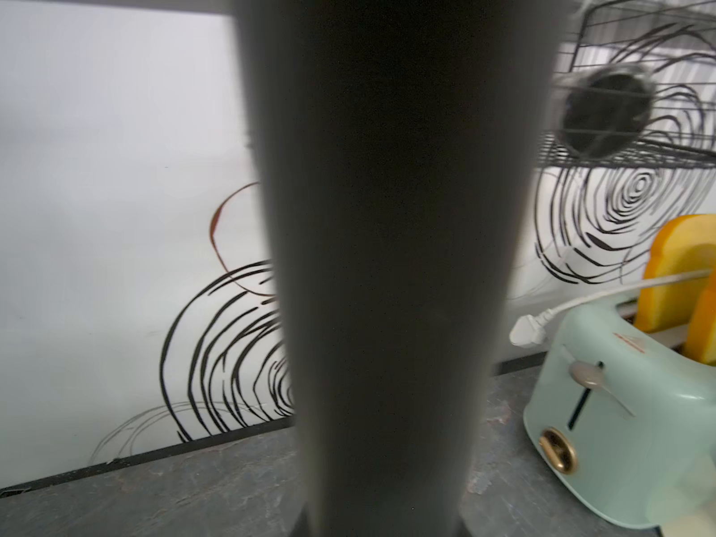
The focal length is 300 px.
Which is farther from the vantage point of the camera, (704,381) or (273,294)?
(273,294)

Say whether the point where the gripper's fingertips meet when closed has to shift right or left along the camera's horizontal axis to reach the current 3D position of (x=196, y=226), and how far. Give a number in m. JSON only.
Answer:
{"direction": "left", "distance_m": 0.152}

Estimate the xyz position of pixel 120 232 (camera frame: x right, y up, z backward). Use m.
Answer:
(-0.202, 0.029, -0.270)

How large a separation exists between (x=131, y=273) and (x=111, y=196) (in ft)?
0.218

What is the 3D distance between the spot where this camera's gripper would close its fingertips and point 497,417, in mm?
342

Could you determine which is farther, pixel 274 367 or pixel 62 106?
pixel 274 367

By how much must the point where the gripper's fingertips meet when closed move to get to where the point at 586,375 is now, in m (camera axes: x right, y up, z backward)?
(0.181, -0.030, -0.138)

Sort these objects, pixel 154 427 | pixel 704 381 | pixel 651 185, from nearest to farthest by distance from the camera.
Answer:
pixel 704 381, pixel 154 427, pixel 651 185

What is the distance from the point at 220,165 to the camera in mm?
265

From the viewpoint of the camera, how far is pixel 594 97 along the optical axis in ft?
0.459

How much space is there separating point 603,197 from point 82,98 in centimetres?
54.8

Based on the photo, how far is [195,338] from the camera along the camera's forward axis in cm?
32.9

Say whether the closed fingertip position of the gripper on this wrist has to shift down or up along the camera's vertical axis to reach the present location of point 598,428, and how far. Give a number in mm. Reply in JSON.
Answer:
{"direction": "down", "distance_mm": 77}

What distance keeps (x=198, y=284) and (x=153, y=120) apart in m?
0.138

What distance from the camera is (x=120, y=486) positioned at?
12.37 inches

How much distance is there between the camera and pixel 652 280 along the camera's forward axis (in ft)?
0.850

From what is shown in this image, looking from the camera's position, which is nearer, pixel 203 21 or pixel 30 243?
pixel 203 21

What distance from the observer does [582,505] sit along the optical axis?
0.282 m

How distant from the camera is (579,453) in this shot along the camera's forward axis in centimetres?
26.2

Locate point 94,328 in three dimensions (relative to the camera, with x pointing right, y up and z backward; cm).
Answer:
(-24.7, -5.3, -29.8)

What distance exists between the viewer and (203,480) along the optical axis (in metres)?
0.316

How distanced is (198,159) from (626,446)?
1.354ft

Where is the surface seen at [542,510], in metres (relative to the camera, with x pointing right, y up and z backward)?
(0.181, -0.222, -0.280)

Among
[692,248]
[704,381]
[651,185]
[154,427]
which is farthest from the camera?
[651,185]

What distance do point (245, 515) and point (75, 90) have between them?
352mm

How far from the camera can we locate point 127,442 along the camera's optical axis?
1.159 feet

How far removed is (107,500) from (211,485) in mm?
95
